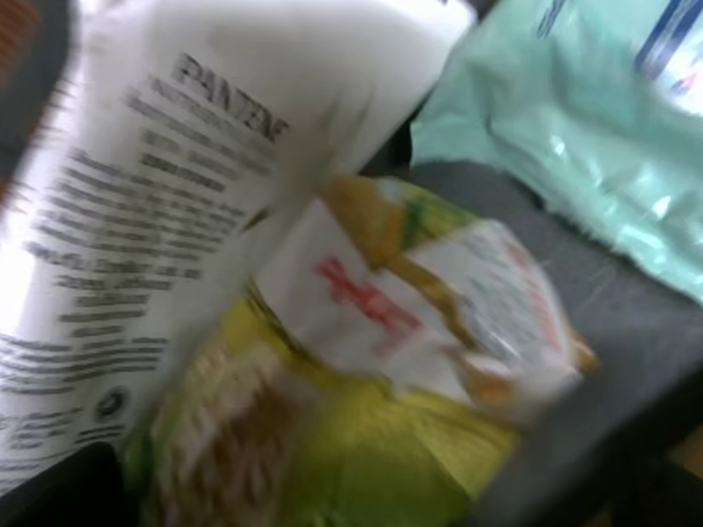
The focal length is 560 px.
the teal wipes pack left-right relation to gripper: right
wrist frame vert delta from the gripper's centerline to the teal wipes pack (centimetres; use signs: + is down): -6
